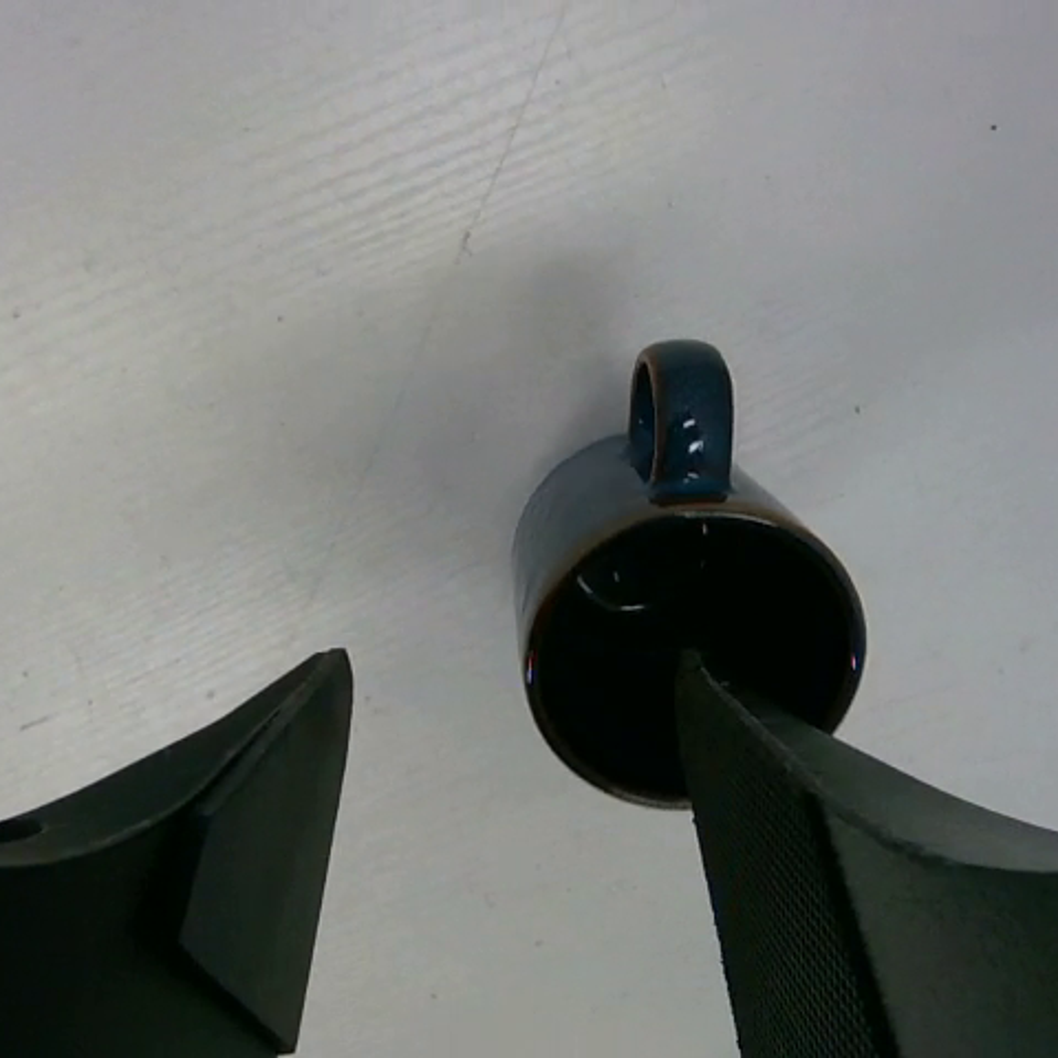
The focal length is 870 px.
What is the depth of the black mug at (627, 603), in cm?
15.3
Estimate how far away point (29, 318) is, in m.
0.209
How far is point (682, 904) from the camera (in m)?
0.272
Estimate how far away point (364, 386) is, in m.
0.217
